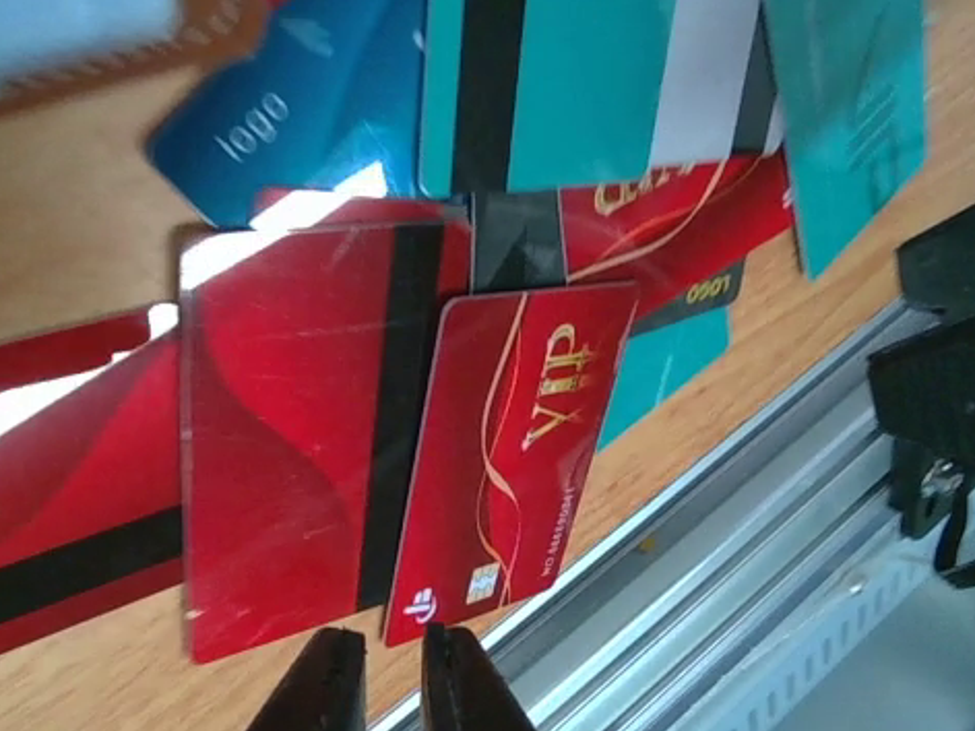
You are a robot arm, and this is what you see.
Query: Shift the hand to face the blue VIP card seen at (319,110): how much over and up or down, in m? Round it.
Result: Left: 0.01 meters, then up: 0.06 meters
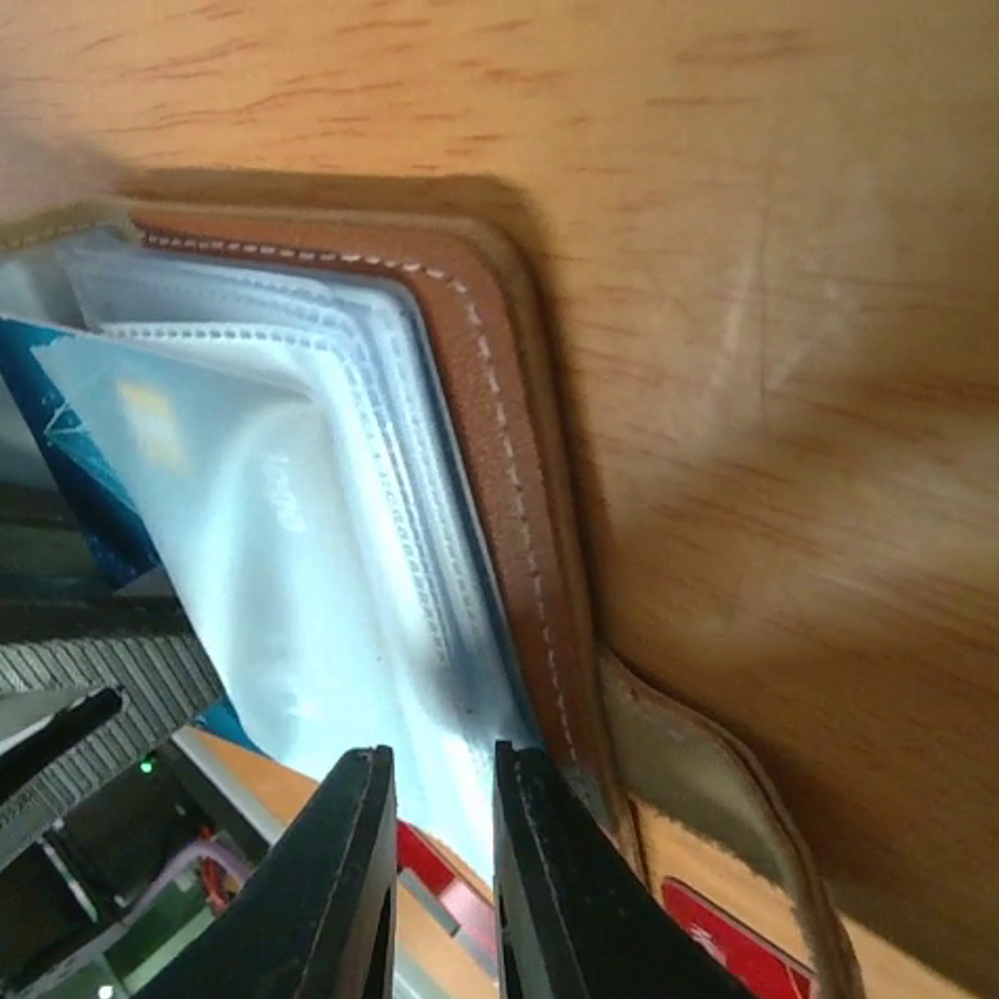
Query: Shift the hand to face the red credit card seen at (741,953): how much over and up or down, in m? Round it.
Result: Right: 0.03 meters, then down: 0.01 meters
